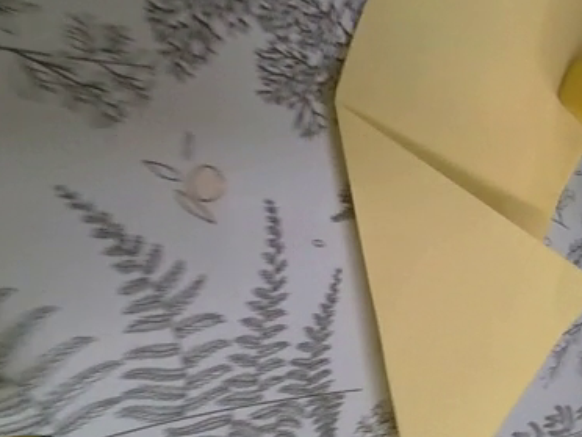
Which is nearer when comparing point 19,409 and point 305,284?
point 19,409

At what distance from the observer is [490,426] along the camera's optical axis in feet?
0.636

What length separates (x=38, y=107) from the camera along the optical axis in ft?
0.332

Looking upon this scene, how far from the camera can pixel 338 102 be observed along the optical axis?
5.45 inches

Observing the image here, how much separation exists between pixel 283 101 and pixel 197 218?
31 millimetres

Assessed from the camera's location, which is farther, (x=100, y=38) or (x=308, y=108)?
(x=308, y=108)

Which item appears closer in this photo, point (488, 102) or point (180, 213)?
point (180, 213)

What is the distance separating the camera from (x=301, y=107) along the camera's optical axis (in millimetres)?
132

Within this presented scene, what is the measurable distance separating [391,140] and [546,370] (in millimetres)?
132

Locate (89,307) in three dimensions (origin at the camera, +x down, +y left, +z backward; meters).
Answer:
(0.016, 0.037, -0.113)

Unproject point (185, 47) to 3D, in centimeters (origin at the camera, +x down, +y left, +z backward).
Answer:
(-3.1, 1.9, -11.4)

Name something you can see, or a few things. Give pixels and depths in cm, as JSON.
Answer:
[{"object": "plane", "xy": [474, 173], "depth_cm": 17.0}]

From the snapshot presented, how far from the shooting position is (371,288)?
155mm

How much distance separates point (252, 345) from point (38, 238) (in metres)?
0.053

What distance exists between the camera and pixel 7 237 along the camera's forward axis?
10.2cm

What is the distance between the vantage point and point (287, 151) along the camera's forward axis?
0.132 m

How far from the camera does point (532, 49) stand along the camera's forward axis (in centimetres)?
17.3

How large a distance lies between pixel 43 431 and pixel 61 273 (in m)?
0.030
